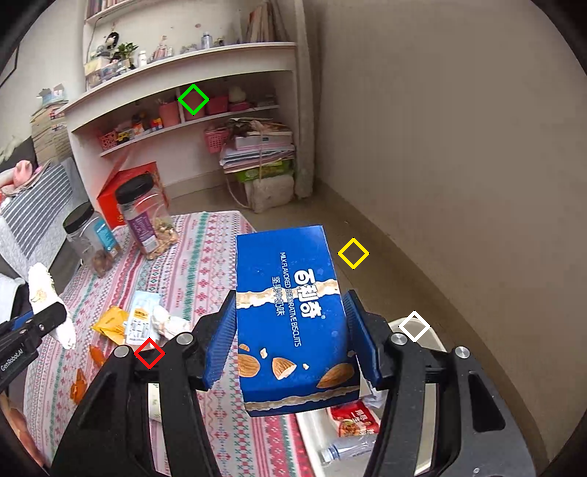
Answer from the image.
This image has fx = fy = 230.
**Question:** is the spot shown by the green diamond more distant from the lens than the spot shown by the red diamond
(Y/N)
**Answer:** Y

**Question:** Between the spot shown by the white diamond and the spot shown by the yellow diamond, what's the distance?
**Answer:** Approx. 505 millimeters

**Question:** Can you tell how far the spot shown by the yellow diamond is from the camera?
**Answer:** Approx. 785 millimeters

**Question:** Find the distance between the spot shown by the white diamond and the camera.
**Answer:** Approx. 288 millimeters

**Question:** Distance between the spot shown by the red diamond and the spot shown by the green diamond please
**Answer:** Approx. 1125 millimeters

